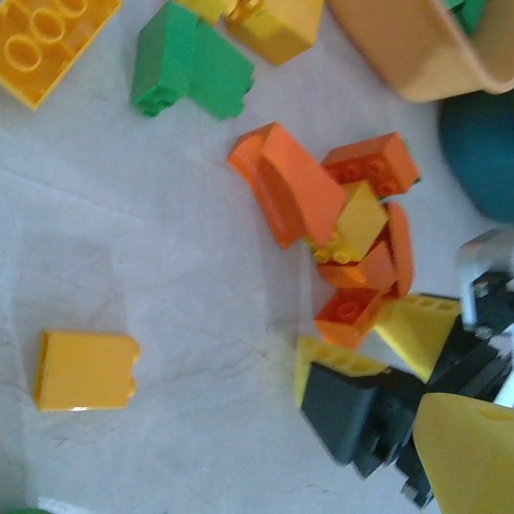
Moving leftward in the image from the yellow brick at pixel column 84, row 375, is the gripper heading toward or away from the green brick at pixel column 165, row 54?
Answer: away from
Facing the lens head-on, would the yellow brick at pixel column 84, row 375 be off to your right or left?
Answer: right
